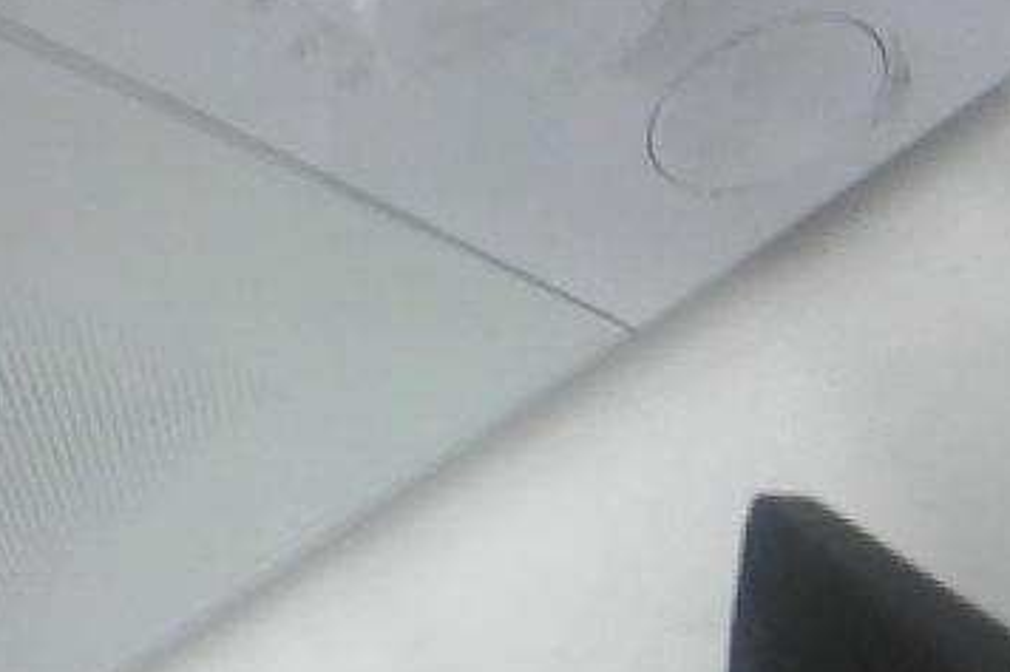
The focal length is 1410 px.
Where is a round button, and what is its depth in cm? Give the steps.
Location: (775, 103)
Edges: (651, 151), (888, 56)
Span in pixels = sqrt((888 - 651)^2 + (151 - 56)^2) = 255 px
Physical span: about 3.4 cm
Distance = focal length * physical span / span in pixels = 1410 * 3.4 / 255 = 18.8 cm
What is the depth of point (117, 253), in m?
0.20
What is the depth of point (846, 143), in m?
0.21
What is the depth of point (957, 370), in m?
0.22
